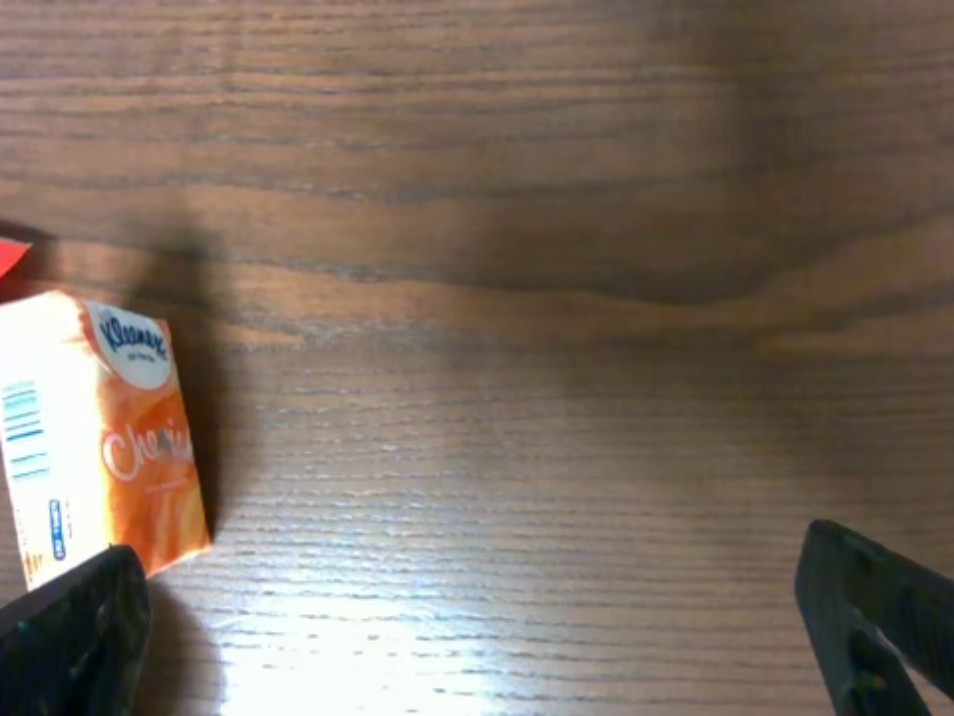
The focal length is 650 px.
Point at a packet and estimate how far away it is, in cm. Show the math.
Pixel: (90, 406)
Endpoints: (3, 451), (185, 417)
Span in pixels = sqrt((185 - 3)^2 + (451 - 417)^2) = 185 px
Actual span ≈ 4.8 cm
Distance from the camera = focal length * actual span / span in pixels = 650 * 4.8 / 185 = 16.9 cm
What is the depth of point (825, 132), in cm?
19.6
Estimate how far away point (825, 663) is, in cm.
8.6
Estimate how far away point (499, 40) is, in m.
0.206
